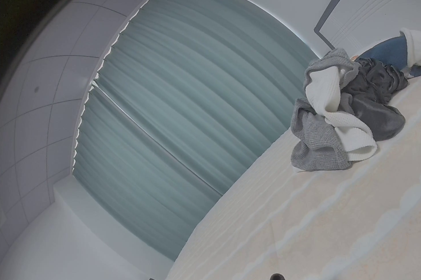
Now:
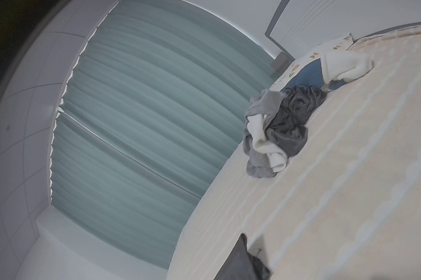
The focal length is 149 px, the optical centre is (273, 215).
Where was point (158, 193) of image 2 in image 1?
[179, 183]
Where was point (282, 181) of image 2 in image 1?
[374, 175]
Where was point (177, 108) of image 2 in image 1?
[213, 98]
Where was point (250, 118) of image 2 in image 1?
[315, 74]
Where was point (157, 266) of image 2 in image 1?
[166, 257]
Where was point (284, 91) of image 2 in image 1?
[357, 61]
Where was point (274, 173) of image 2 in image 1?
[350, 162]
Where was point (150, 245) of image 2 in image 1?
[163, 235]
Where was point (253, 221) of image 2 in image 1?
[305, 244]
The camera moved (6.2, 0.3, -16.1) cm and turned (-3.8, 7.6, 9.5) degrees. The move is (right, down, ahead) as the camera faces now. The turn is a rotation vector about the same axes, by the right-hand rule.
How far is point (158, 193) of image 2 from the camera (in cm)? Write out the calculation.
In image 1: (179, 183)
Lens distortion: too large to triangulate
Depth by eye: about 150.9 cm
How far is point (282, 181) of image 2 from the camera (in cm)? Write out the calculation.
In image 1: (374, 175)
Lens distortion: too large to triangulate
Depth by eye: about 30.8 cm
